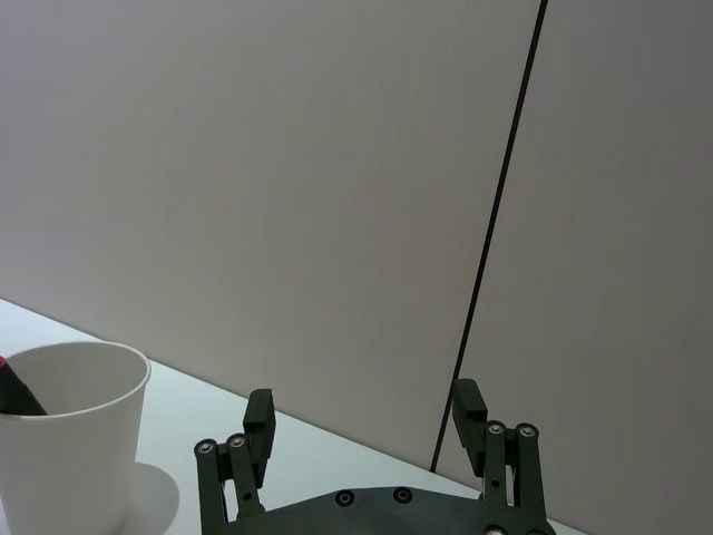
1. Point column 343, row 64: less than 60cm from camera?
Yes.
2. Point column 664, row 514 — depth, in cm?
About 33cm.
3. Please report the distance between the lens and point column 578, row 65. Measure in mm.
About 283mm.
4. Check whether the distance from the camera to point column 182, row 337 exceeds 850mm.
No.
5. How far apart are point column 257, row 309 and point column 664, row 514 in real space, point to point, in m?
About 0.38m.
